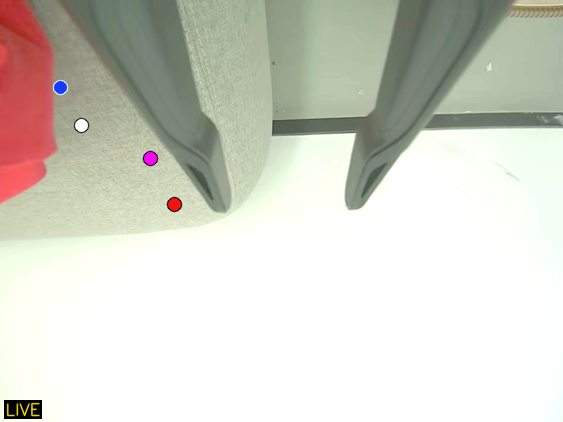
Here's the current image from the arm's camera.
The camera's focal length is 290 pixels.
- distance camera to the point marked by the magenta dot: 23.5 centimetres
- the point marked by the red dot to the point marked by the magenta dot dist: 6.6 centimetres
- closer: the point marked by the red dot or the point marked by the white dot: the point marked by the white dot
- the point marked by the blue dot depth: 17.9 centimetres
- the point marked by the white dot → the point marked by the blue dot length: 2.8 centimetres
